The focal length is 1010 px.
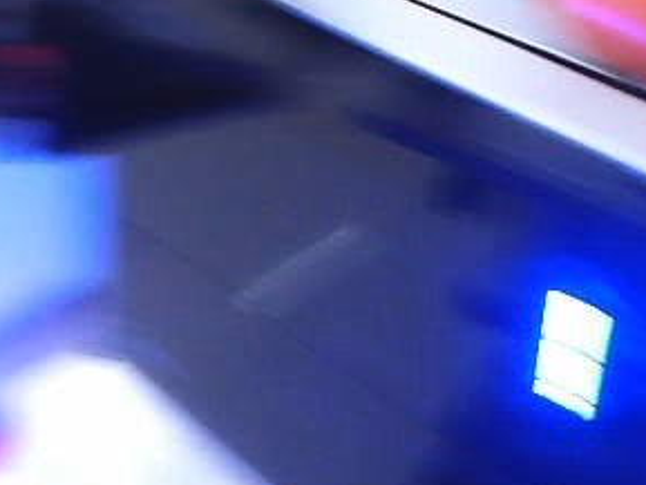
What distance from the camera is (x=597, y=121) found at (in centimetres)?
29.3

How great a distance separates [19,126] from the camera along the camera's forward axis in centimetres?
30.5

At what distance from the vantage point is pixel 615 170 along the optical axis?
11.10 inches

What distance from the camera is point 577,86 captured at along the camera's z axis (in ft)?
1.012

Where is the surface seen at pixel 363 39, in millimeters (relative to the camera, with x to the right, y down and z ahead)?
(13, -66, 325)

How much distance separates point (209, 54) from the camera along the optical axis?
319mm

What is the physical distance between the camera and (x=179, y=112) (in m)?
0.325

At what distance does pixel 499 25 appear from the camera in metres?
0.340

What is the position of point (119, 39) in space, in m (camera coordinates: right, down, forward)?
(-0.062, -0.062, 0.307)

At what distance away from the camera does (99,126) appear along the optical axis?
1.026ft

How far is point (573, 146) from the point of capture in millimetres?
287

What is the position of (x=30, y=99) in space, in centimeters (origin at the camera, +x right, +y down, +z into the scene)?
(-8.8, -4.3, 30.4)

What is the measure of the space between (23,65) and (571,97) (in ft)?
0.538
